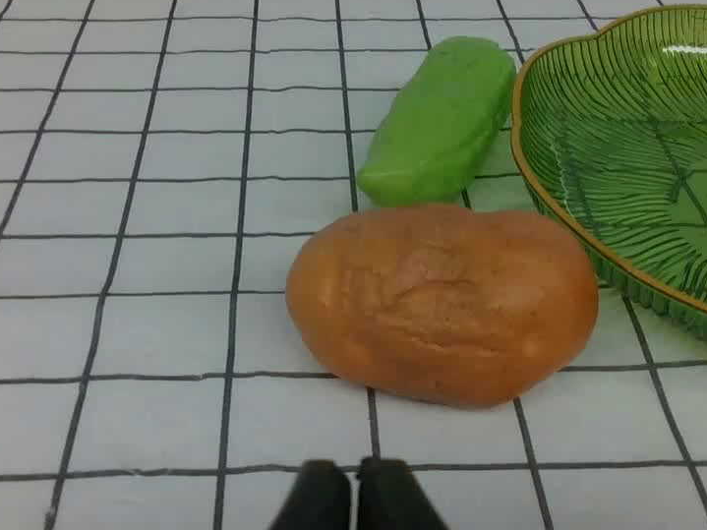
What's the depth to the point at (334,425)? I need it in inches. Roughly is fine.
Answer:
11 inches.
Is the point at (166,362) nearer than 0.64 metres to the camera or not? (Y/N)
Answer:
Y.
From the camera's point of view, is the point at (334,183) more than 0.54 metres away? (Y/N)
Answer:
N.
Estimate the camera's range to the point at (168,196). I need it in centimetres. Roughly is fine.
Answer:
38 centimetres.
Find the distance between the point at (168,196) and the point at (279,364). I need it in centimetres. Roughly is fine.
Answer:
11 centimetres.
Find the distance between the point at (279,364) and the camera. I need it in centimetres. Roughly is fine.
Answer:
31 centimetres.
